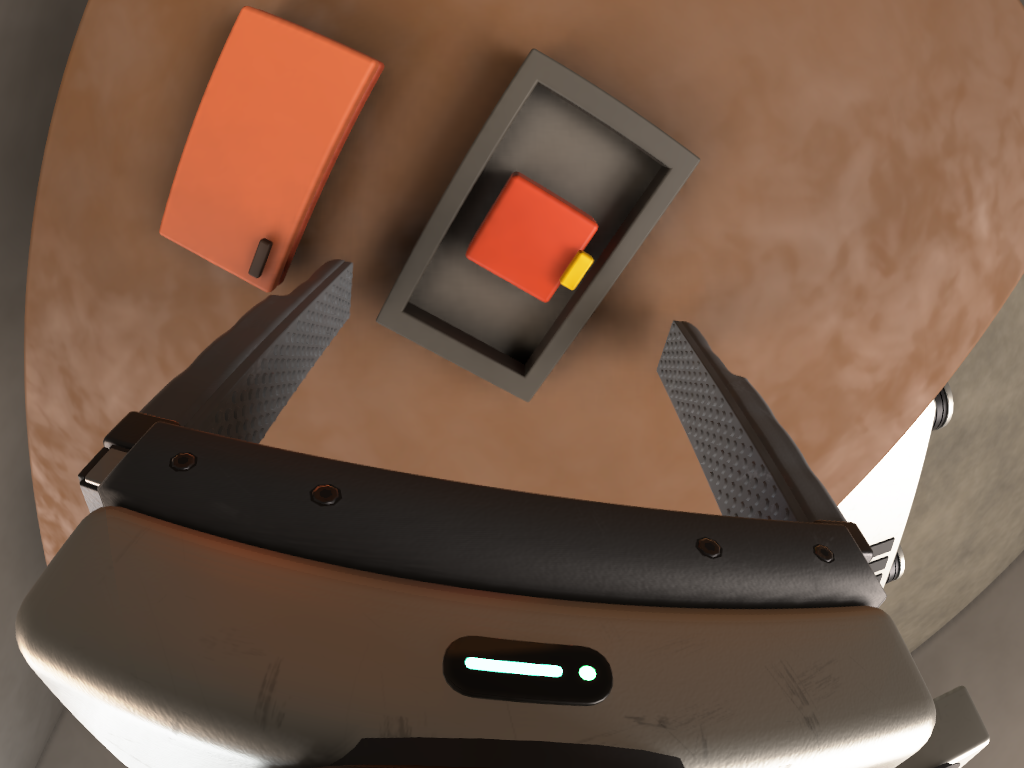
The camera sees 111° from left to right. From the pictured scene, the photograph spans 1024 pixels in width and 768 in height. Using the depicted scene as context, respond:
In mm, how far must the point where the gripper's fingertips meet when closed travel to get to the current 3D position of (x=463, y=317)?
21

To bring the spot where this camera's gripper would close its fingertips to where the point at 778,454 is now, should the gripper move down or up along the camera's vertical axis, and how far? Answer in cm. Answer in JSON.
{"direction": "down", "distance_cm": 4.5}

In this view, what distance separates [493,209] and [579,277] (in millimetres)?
39

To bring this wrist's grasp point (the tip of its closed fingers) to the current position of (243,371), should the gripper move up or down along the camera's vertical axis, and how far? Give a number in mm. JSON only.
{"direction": "down", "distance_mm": 24}

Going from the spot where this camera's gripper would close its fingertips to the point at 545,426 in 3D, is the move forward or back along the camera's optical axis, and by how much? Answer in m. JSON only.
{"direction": "forward", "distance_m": 0.041}

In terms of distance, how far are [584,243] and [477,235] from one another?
39 millimetres

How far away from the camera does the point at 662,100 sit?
0.18 metres

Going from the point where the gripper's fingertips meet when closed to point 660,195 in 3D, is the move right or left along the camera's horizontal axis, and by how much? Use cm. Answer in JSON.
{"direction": "right", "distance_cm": 5.4}

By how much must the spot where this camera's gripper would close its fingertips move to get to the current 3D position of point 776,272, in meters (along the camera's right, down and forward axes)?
(0.117, -0.022, 0.001)

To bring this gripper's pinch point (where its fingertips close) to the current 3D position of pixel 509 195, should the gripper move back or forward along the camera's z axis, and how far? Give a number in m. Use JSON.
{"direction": "back", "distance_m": 0.031}

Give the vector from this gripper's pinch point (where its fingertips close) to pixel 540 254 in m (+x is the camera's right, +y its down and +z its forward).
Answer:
(0.011, -0.020, -0.021)

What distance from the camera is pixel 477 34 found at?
0.543 feet

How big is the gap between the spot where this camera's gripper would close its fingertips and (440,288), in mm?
31

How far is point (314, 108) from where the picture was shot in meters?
0.16

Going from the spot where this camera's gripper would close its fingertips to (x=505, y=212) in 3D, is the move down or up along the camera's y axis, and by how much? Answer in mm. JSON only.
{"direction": "up", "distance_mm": 33}

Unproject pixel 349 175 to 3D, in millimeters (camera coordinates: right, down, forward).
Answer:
(-65, -83, 192)

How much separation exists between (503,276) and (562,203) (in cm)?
3.4

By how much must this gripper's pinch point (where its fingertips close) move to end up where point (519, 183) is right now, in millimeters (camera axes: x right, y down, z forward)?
(3, -43, -33)

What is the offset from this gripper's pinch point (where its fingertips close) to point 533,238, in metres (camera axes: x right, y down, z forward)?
(0.008, -0.025, -0.024)

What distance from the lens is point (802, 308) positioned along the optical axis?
0.707ft
